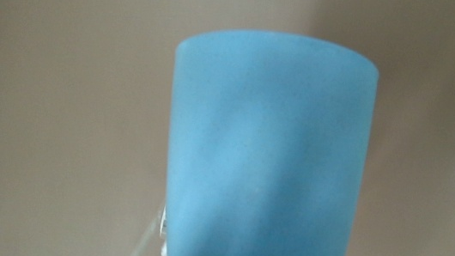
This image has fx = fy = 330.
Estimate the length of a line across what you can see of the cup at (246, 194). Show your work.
Actual size: about 7.0 cm
Endpoints: (166, 189), (356, 203)
Size in pixels = sqrt((356 - 166)^2 + (203 - 189)^2) = 191 px
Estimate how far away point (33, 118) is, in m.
0.442
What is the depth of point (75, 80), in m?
0.419
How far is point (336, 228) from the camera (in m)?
0.121
